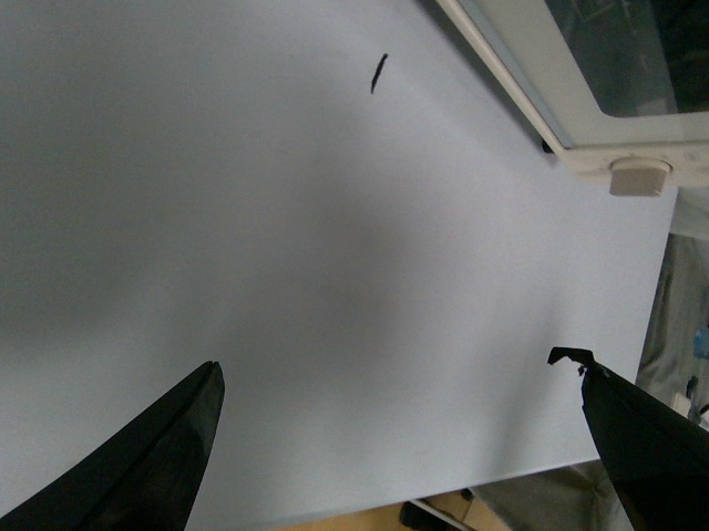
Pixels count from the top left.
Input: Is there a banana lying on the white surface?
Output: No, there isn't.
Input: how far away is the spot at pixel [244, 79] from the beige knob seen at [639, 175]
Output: 24.9 centimeters
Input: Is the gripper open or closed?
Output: The gripper is open, with its two dark fingers spread wide apart.
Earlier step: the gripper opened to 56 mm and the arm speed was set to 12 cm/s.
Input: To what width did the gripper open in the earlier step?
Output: The gripper opened to 56 mm.
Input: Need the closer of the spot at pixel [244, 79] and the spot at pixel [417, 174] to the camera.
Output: the spot at pixel [244, 79]
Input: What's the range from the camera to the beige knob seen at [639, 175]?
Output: 27.6 centimeters
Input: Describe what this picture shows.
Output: Two dark gripper fingers reach over a mostly bare white surface with a short black mark on it, while part of a cream-coloured appliance with a dark window and a knob sits at the upper right.
